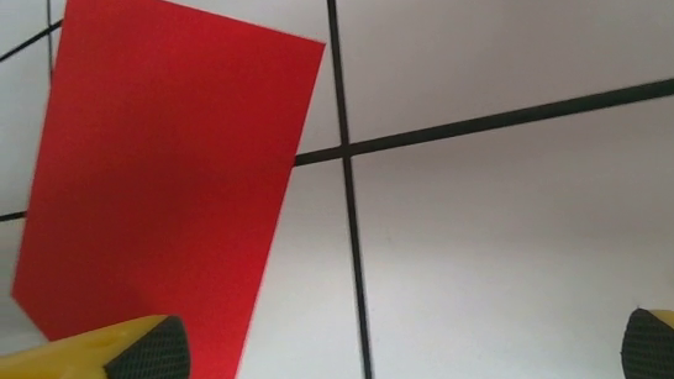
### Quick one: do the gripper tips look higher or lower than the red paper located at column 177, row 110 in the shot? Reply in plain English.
In the shot, the gripper tips appear lower than the red paper located at column 177, row 110.

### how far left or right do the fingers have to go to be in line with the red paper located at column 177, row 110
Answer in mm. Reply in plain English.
Measured left/right from the fingertips, the red paper located at column 177, row 110 sits 94 millimetres left.

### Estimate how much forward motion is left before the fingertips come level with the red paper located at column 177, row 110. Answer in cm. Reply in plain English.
Measured along the approach axis, the fingertips are short of the red paper located at column 177, row 110 by 12.4 centimetres.

